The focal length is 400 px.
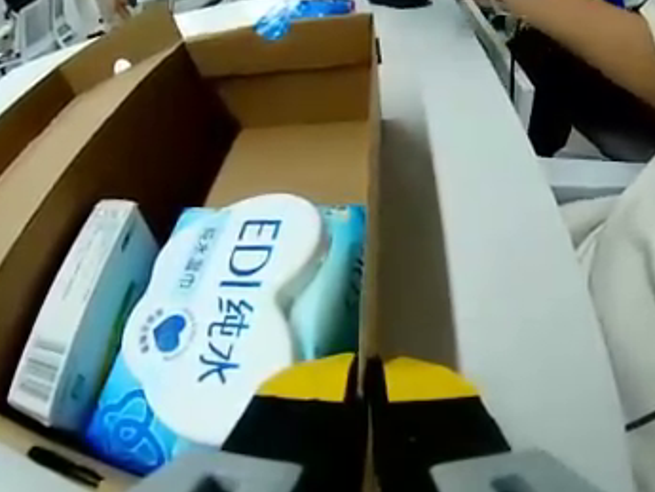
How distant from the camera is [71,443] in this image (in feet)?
0.405

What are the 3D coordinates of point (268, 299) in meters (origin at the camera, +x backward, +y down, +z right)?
(-0.142, 0.019, -0.021)

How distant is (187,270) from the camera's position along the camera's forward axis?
0.518ft

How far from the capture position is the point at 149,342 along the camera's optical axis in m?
0.137

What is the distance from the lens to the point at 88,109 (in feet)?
0.814

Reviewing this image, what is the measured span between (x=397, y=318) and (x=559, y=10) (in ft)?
1.166

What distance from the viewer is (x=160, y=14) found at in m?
0.263

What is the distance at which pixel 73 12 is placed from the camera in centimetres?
275.6

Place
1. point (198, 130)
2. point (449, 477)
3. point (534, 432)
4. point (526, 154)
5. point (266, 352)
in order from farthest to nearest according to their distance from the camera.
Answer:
point (198, 130) > point (526, 154) > point (534, 432) > point (266, 352) > point (449, 477)

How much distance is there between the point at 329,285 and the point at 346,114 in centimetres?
19.8

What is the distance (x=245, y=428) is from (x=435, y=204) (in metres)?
0.200

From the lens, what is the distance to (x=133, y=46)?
0.933 feet

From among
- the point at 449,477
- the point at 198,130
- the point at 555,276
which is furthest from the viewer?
the point at 198,130

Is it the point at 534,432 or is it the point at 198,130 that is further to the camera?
the point at 198,130

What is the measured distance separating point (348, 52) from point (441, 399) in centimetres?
25.3

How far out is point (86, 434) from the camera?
0.127 meters

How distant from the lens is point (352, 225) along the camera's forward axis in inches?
6.92

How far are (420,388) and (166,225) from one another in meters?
0.217

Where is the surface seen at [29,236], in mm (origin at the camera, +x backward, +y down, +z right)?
(-149, 2, -139)

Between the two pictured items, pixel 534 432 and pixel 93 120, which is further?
pixel 93 120

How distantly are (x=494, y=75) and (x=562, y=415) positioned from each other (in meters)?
0.321

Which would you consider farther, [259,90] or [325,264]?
[259,90]

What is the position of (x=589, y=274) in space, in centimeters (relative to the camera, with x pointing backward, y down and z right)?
(-26.2, 3.0, 20.1)
